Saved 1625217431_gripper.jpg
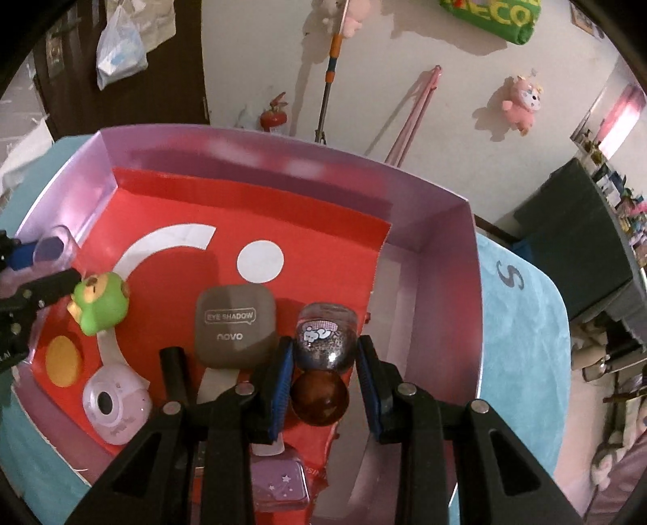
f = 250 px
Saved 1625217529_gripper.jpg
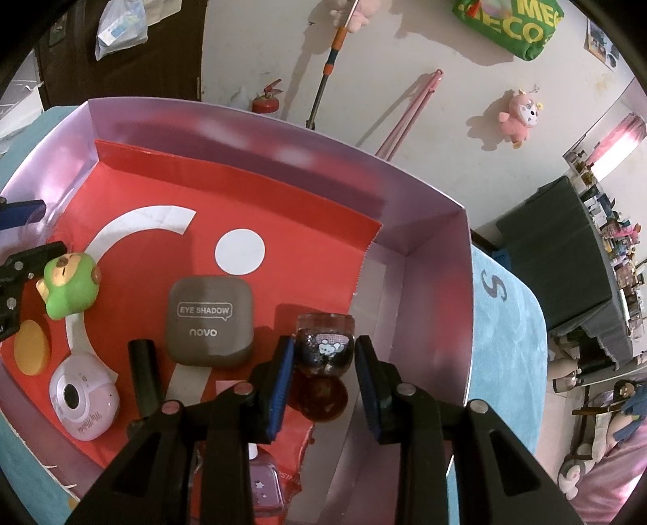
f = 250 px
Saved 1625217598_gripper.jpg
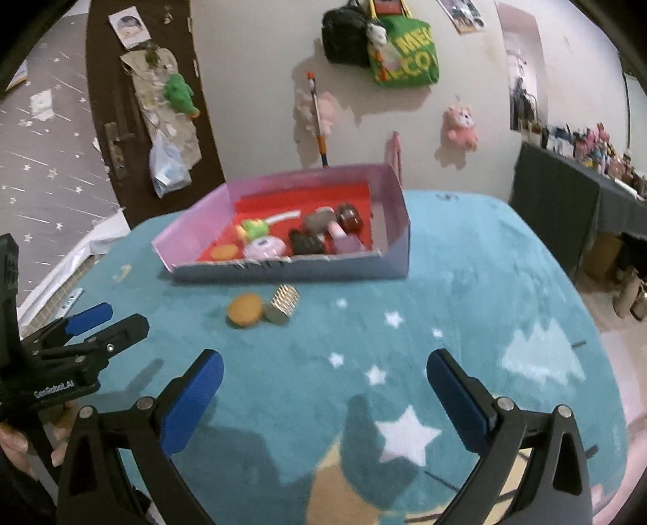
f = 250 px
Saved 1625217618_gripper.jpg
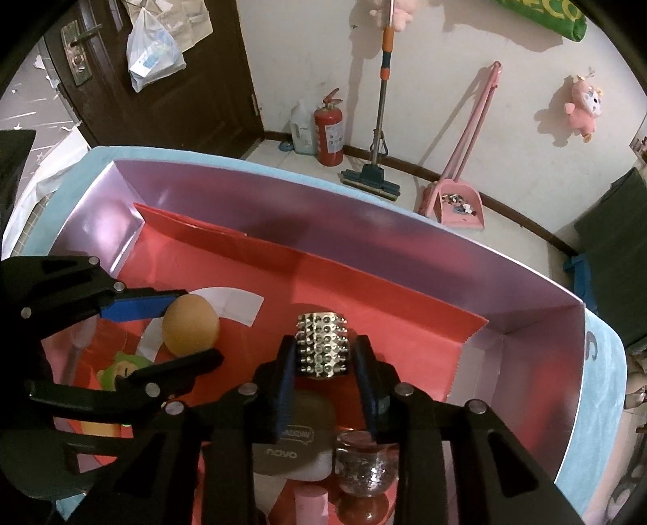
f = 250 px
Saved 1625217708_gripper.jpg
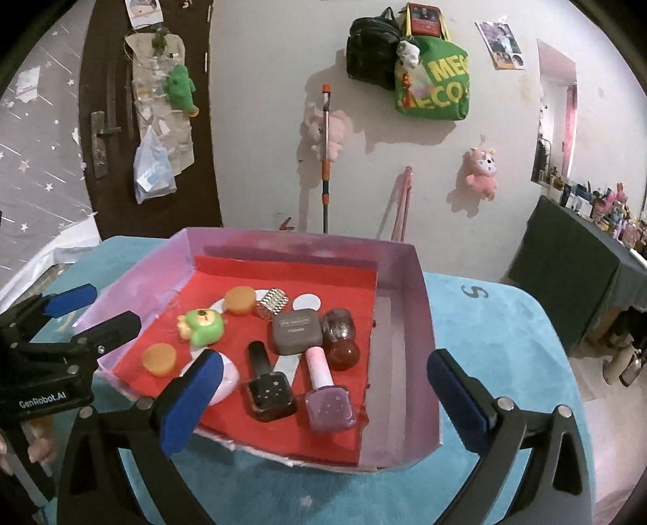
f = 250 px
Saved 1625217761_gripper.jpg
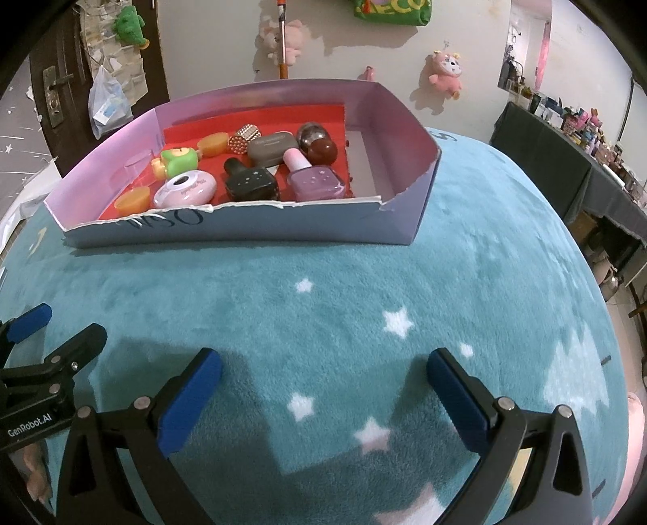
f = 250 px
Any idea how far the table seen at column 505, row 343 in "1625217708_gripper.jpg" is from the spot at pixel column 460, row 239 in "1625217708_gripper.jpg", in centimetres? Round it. 112
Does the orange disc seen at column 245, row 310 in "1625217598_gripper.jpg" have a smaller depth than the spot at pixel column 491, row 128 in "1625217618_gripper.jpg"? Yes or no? yes
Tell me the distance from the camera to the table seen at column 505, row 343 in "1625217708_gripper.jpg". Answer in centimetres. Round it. 23
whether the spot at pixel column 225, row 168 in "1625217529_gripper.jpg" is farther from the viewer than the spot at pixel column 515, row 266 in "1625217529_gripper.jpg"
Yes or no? no
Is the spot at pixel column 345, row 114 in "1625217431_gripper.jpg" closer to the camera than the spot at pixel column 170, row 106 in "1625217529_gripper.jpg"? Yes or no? no
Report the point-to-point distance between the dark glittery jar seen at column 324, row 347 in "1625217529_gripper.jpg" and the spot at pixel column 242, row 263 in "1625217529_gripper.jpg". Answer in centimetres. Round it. 7
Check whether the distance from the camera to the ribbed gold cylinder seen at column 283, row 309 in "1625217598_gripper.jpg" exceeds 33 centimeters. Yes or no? no
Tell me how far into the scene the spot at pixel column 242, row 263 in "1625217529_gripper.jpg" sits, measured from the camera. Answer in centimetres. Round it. 15
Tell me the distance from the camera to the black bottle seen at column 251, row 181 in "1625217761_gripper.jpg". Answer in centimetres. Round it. 16
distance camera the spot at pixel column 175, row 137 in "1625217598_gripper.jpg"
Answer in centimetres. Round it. 89
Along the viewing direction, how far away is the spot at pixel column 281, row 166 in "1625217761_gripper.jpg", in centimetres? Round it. 21
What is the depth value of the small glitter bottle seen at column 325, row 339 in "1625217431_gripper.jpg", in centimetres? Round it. 11
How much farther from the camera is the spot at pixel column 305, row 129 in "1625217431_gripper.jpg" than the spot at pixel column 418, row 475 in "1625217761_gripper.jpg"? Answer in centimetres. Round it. 99
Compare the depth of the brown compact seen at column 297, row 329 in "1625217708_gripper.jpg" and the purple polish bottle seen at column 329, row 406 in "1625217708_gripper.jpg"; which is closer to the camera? purple polish bottle
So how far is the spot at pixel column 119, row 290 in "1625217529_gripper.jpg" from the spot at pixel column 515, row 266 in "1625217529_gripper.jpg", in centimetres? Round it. 136
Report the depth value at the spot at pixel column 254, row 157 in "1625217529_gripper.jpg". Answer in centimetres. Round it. 13
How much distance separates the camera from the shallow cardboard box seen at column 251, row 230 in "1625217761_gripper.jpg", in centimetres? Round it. 14
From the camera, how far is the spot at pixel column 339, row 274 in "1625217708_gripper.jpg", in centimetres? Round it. 29
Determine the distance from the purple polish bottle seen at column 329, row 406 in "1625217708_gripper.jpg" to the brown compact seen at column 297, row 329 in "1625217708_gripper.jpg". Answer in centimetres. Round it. 8
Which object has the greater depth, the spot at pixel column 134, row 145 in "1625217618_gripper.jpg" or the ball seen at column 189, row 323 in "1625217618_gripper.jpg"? spot at pixel column 134, row 145 in "1625217618_gripper.jpg"
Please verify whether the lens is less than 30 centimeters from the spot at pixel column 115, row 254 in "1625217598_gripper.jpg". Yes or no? no
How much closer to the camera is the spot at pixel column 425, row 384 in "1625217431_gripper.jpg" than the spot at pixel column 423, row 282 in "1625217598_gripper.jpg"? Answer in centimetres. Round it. 12
